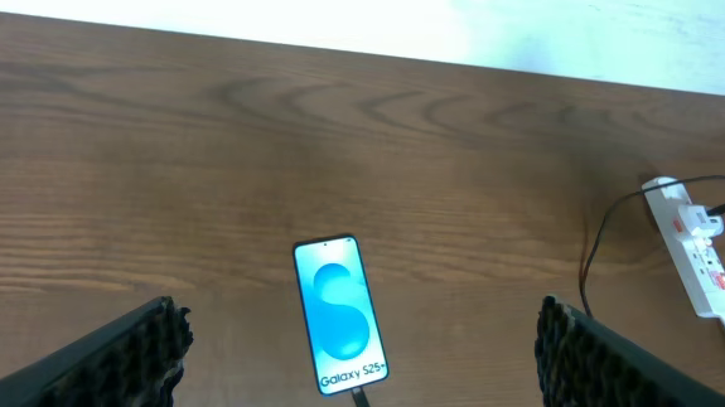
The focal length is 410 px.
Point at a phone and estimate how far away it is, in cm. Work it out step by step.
Pixel: (347, 350)
Edges: (306, 320), (372, 307)
Size in pixels = √((372 − 306)² + (320 − 307)²) = 67 px
Actual size ≈ 7.2 cm
Depth = focal length × actual size / size in pixels = 410 × 7.2 / 67 = 44.1 cm
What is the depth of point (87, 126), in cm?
47.5
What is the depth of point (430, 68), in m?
0.648
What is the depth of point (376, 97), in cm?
59.6
